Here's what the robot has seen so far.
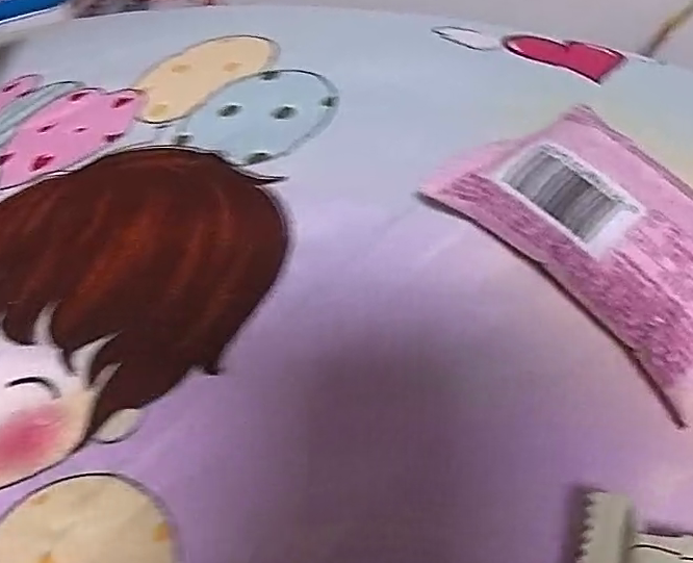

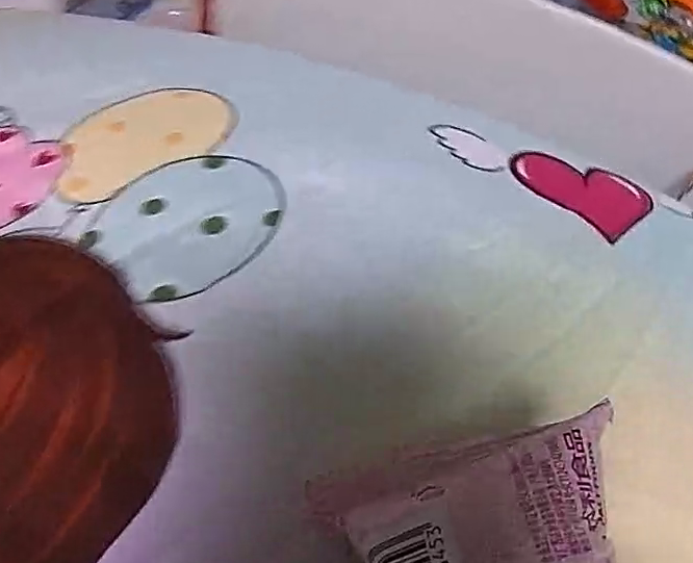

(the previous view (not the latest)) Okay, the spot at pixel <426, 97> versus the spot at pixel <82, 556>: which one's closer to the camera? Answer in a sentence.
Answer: The spot at pixel <82, 556> is closest.
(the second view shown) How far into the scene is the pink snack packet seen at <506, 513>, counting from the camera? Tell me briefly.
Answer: Maybe 0.102 m.
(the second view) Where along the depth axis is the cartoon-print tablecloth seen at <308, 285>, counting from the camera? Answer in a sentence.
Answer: It's roughly 0.181 m from the lens.
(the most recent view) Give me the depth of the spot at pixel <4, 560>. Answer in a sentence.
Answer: It's 0.126 m away.
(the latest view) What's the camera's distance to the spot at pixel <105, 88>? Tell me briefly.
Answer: About 0.238 m.
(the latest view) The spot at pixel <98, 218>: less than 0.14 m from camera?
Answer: No
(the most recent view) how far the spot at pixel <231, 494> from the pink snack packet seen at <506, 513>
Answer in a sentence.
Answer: My estimate is 0.068 m.
